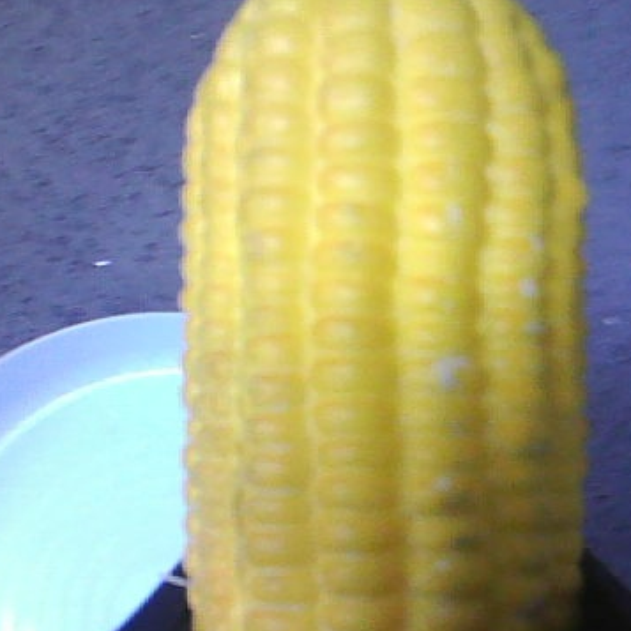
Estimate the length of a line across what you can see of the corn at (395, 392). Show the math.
Real size: about 4.1 cm
Endpoints: (186, 392), (582, 392)
Size in pixels = 582 - 186 = 396 px
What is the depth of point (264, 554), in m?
0.08
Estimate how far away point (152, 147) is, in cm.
31.6
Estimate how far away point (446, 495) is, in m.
0.08
